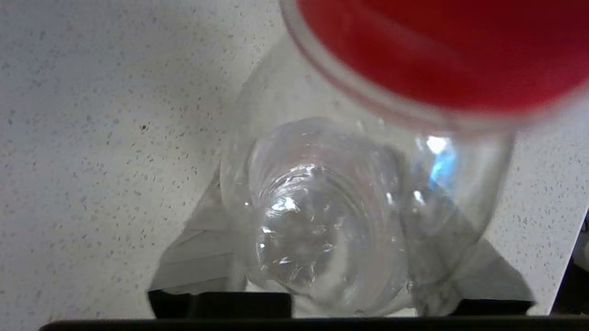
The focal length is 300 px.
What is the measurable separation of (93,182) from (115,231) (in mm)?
37

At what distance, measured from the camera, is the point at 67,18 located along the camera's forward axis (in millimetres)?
226

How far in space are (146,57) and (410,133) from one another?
0.21m

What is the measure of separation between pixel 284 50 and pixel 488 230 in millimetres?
211

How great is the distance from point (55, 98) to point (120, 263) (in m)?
0.13

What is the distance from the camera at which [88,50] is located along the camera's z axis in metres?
0.22

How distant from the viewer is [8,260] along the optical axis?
0.17 metres

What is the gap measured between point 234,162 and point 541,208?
241 millimetres

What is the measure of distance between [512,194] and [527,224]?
0.079ft

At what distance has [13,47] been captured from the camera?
212mm

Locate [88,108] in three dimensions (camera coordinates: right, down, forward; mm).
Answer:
(-149, -41, 208)

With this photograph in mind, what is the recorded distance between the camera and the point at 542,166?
243 mm

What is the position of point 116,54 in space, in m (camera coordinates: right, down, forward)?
(-0.138, -0.085, 0.223)

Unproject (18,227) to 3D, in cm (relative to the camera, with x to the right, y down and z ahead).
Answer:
(-17.2, 3.8, 18.0)

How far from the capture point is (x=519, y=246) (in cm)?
21.9

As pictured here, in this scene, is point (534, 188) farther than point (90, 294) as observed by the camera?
Yes

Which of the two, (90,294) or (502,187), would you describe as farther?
(502,187)

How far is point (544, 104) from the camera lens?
0.26 metres

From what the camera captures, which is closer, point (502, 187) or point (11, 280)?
point (11, 280)

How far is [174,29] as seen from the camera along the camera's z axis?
23.8cm

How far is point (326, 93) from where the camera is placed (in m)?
0.23
